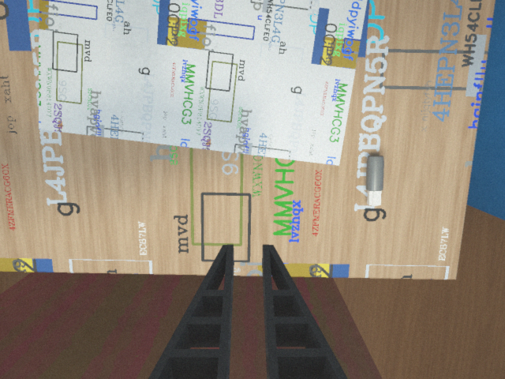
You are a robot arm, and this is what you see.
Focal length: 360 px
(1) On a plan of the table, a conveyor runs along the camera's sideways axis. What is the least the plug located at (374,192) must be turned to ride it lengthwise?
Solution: 88°
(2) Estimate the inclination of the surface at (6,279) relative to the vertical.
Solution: 90°
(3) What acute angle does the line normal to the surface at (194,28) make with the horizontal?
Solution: 90°
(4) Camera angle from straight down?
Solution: 12°
